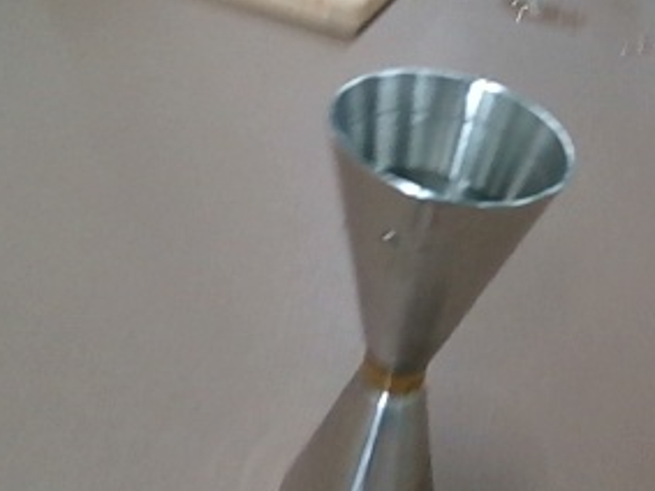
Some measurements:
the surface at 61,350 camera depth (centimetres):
27
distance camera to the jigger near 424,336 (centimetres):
18
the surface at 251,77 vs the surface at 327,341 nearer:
surface at 327,341
